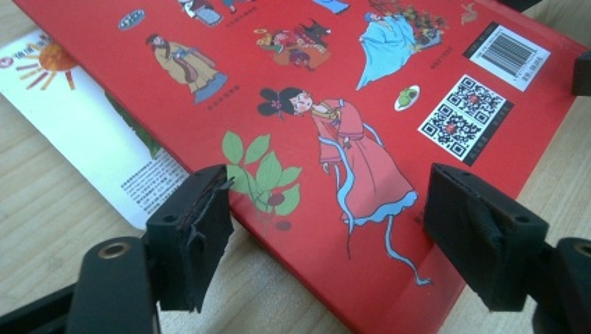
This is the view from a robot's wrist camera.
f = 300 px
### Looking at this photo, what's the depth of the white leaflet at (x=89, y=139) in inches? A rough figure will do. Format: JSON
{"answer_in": 5}

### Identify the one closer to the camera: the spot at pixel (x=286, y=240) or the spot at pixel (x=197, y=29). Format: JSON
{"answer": "spot at pixel (x=286, y=240)"}

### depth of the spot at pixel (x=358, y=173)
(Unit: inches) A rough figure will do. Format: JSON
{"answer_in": 4}

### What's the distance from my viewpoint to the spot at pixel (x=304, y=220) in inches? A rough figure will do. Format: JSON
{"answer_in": 4}

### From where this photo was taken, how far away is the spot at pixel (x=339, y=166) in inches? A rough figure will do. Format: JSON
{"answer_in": 4}

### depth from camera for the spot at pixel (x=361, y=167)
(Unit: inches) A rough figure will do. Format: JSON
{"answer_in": 4}

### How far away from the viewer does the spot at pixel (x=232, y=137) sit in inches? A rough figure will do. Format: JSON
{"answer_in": 4}

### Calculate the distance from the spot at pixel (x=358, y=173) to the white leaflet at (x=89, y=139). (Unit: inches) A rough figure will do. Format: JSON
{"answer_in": 4}

